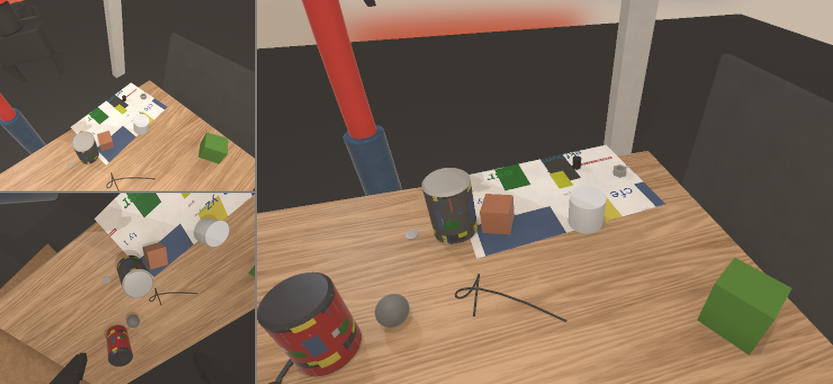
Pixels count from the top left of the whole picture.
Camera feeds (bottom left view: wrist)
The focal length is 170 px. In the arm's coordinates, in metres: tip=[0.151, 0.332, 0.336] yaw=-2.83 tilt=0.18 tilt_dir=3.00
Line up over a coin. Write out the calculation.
Coin: pixel (107, 279)
Going straight down, the gripper lands at: (110, 248)
Gap right in the image ≈ -0.014 m
Gap up in the image ≈ -0.088 m
Image right, in the arm's axes = (cos(yaw), sin(yaw)) = (cos(-2.83), sin(-2.83)) = (-0.952, -0.307)
Image up, in the arm's axes = (-sin(yaw), cos(yaw)) = (0.307, -0.952)
Move = gap right × image right + gap up × image up = -0.014 × (-0.952, -0.307) + (-0.088) × (0.307, -0.952) = (-0.014, 0.088) m
Target = tip + move = (0.151, 0.332) + (-0.014, 0.088) = (0.137, 0.420) m
Length of the move = √((-0.014)² + 0.088²) = 0.089 m
Lined up already (within 0.02 m)? 0.089 ≥ 0.02, so no
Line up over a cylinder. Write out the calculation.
Cylinder: pixel (211, 231)
Going straight down, the gripper lands at: (110, 248)
Gap right in the image ≈ 0.244 m
Gap up in the image ≈ 0.044 m
Image right, in the arm's axes = (cos(yaw), sin(yaw)) = (cos(-2.83), sin(-2.83)) = (-0.952, -0.307)
Image up, in the arm's axes = (-sin(yaw), cos(yaw)) = (0.307, -0.952)
Move = gap right × image right + gap up × image up = 0.244 × (-0.952, -0.307) + 0.044 × (0.307, -0.952) = (-0.219, -0.117) m
Target = tip + move = (0.151, 0.332) + (-0.219, -0.117) = (-0.068, 0.215) m
Length of the move = √((-0.219)² + (-0.117)²) = 0.248 m
Lined up already (within 0.02 m)? 0.248 ≥ 0.02, so no
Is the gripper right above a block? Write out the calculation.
Block: pixel (155, 255)
Going straight down, the gripper lands at: (110, 248)
Gap right in the image ≈ 0.110 m
Gap up in the image ≈ -0.009 m
Image right, in the arm's axes = (cos(yaw), sin(yaw)) = (cos(-2.83), sin(-2.83)) = (-0.952, -0.307)
Image up, in the arm's axes = (-sin(yaw), cos(yaw)) = (0.307, -0.952)
Move = gap right × image right + gap up × image up = 0.110 × (-0.952, -0.307) + (-0.009) × (0.307, -0.952) = (-0.107, -0.025) m
Target = tip + move = (0.151, 0.332) + (-0.107, -0.025) = (0.044, 0.307) m
Length of the move = √((-0.107)² + (-0.025)²) = 0.110 m
Lined up (within 0.02 m)? 0.110 ≥ 0.02, so no
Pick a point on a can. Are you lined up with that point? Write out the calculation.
Can: pixel (134, 277)
Going straight down, the gripper lands at: (110, 248)
Gap right in the image ≈ 0.044 m
Gap up in the image ≈ -0.035 m
Image right, in the arm's axes = (cos(yaw), sin(yaw)) = (cos(-2.83), sin(-2.83)) = (-0.952, -0.307)
Image up, in the arm's axes = (-sin(yaw), cos(yaw)) = (0.307, -0.952)
Move = gap right × image right + gap up × image up = 0.044 × (-0.952, -0.307) + (-0.035) × (0.307, -0.952) = (-0.053, 0.020) m
Target = tip + move = (0.151, 0.332) + (-0.053, 0.020) = (0.098, 0.352) m
Length of the move = √((-0.053)² + 0.020²) = 0.057 m
Lined up (within 0.02 m)? 0.057 ≥ 0.02, so no
